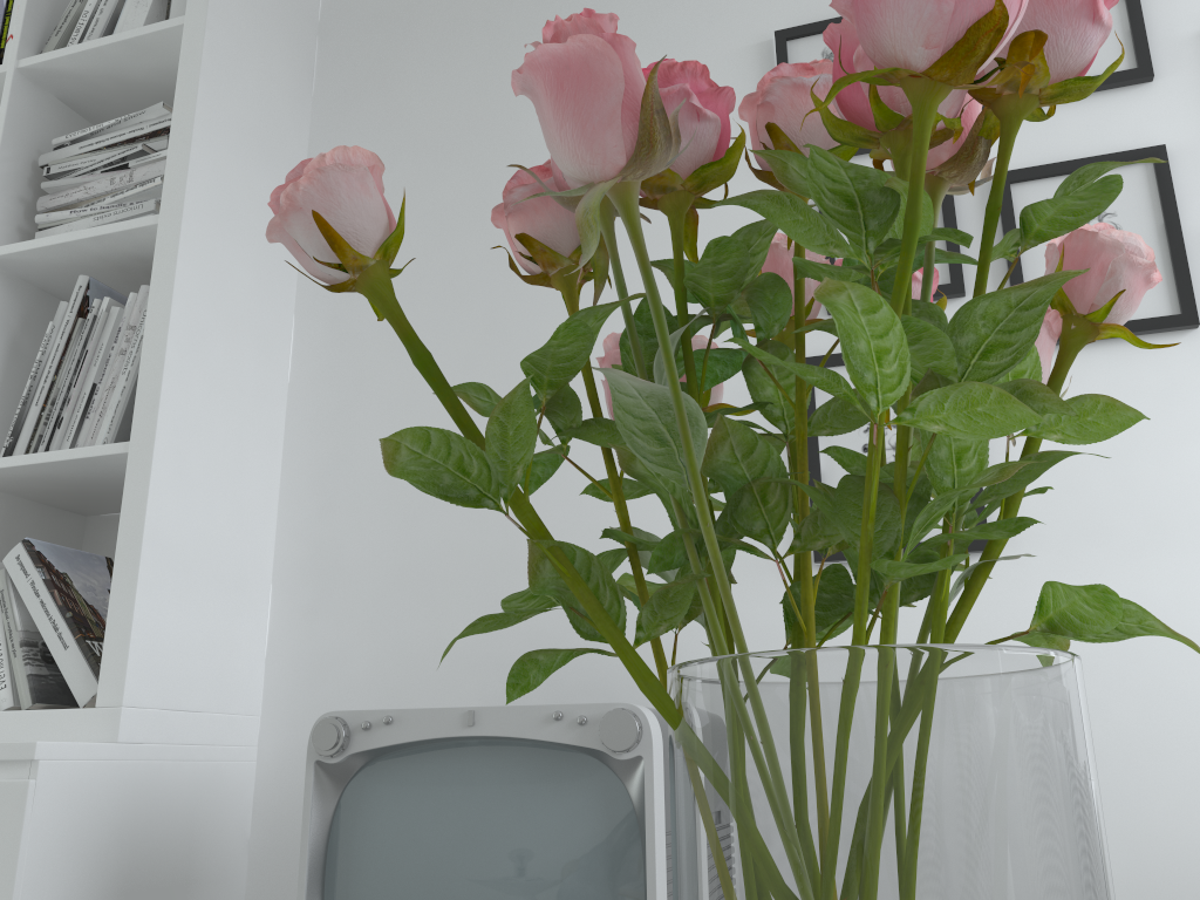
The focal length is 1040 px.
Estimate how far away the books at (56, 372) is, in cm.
176.3
